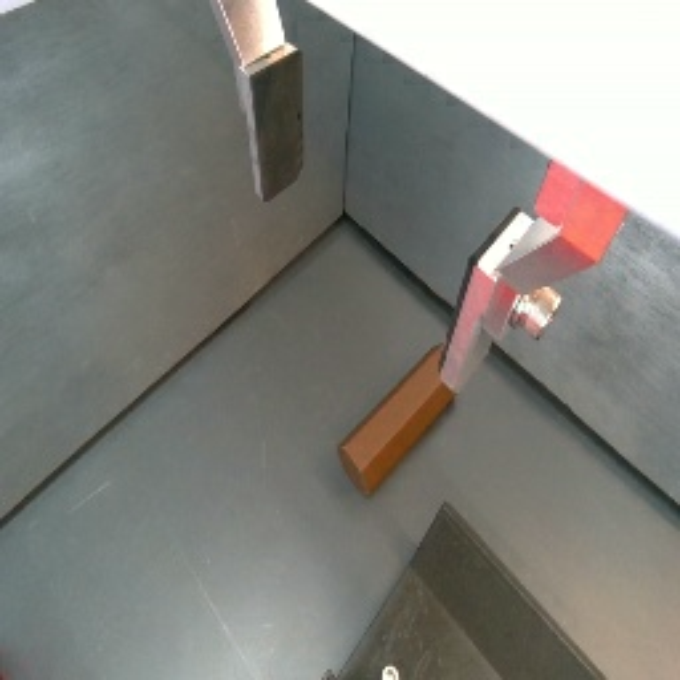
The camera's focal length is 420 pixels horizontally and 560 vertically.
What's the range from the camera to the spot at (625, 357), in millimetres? About 289 mm
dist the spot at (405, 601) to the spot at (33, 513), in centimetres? About 25.7 cm
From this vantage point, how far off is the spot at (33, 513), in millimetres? About 287 mm
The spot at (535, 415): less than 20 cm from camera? No
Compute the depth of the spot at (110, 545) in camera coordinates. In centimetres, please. About 27.7 cm
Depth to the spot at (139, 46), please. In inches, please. About 12.1 in
